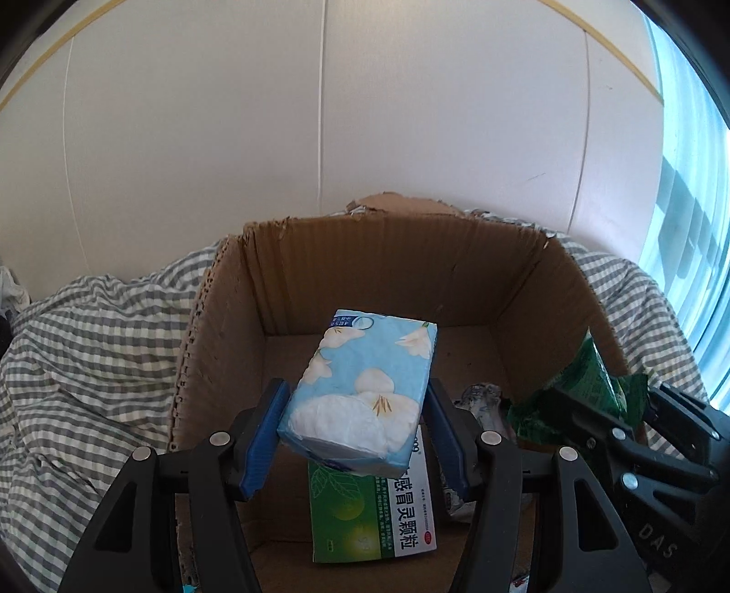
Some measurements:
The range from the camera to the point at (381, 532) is 13.0 centimeters.
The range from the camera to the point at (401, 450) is 8.6 centimeters.
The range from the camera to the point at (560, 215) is 34.1 centimeters.
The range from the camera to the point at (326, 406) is 9.6 centimeters.
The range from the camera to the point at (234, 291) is 17.7 centimeters.
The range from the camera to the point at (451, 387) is 26.8 centimeters.
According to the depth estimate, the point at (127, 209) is 26.8 centimeters from the camera.
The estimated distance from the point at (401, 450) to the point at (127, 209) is 41.5 centimeters.
